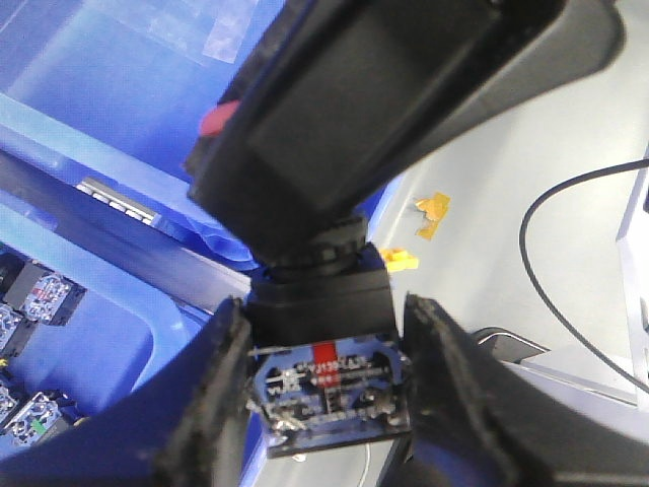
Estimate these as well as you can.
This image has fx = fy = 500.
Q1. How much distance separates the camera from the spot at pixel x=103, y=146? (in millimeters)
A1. 263 millimetres

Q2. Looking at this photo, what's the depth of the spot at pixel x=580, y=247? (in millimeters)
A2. 1134 millimetres

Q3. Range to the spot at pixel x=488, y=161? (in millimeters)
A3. 1200 millimetres

